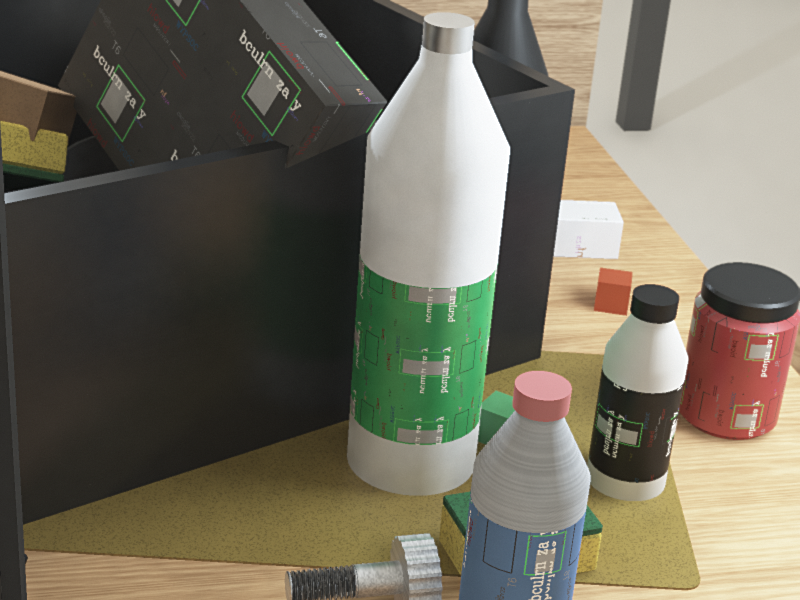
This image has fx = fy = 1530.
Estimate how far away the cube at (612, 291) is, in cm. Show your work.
Physical size ≈ 3.6 cm
Endpoints: (610, 313), (616, 270)
Size in the image = √((616 - 610)² + (313 - 270)²) = 43 px
Depth = focal length × physical size / size in the image = 1530 × 3.6 / 43 = 128.1 cm
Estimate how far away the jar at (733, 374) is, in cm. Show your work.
Physical size ≈ 12.6 cm
Endpoints: (721, 437), (756, 264)
Size in the image = √((756 - 721)² + (437 - 264)²) = 177 px
Depth = focal length × physical size / size in the image = 1530 × 12.6 / 177 = 108.9 cm
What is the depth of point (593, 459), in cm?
103.0
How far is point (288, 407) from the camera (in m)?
1.049
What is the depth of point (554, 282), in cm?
130.7
